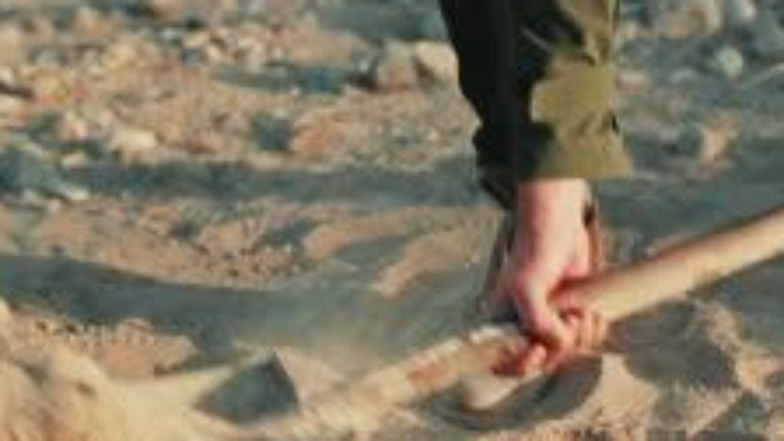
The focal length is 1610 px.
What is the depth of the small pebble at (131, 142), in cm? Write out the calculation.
Opposite edges: (99, 141), (155, 148)
Real size ≈ 13.6 cm
Size in the image = √((155 − 99)² + (148 − 141)²) = 56 px
Distance from the camera = focal length × real size / size in the image = 1610 × 13.6 / 56 = 391.0 cm
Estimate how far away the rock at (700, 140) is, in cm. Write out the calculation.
Opposite edges: (674, 142), (731, 142)
Real size ≈ 13.3 cm
Size in the image = 731 − 674 = 57 px
Distance from the camera = focal length × real size / size in the image = 1610 × 13.3 / 57 = 375.7 cm
